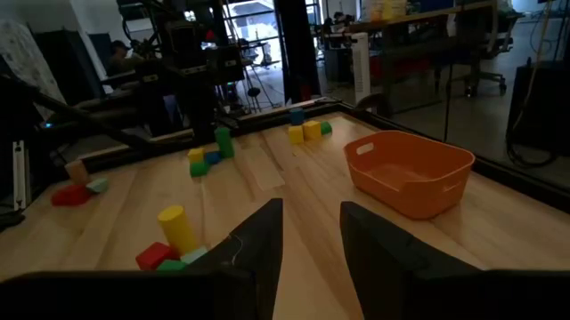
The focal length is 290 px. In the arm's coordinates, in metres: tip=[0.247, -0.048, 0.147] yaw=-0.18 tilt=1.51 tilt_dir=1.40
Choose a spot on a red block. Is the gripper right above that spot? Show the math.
Red block: pixel (158, 252)
Spot straight below the gripper: below the picture
Error right in the picture ≈ -0.179 m
Error up in the picture ≈ 0.157 m
Picture right, in the arm's axes = (cos(yaw), sin(yaw)) = (cos(-0.18), sin(-0.18)) = (0.984, -0.179)
Picture up, in the arm's axes = (-sin(yaw), cos(yaw)) = (0.179, 0.984)
Move = error right × picture right + error up × picture up = -0.179 × (0.984, -0.179) + 0.157 × (0.179, 0.984) = (-0.148, 0.187) m
New position = tip + move = (0.247, -0.048) + (-0.148, 0.187) = (0.099, 0.139) m
Length of the move = √((-0.148)² + 0.187²) = 0.238 m
Lined up (within 0.02 m)? 0.238 ≥ 0.02, so no
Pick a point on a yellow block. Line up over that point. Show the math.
Yellow block: pixel (173, 220)
Spot straight below the gripper: below the picture
Error right in the picture ≈ -0.160 m
Error up in the picture ≈ 0.177 m
Picture right, in the arm's axes = (cos(yaw), sin(yaw)) = (cos(-0.18), sin(-0.18)) = (0.984, -0.179)
Picture up, in the arm's axes = (-sin(yaw), cos(yaw)) = (0.179, 0.984)
Move = error right × picture right + error up × picture up = -0.160 × (0.984, -0.179) + 0.177 × (0.179, 0.984) = (-0.126, 0.203) m
New position = tip + move = (0.247, -0.048) + (-0.126, 0.203) = (0.121, 0.155) m
Length of the move = √((-0.126)² + 0.203²) = 0.239 m
Lined up to begin with (within 0.02 m)? 0.239 ≥ 0.02, so no
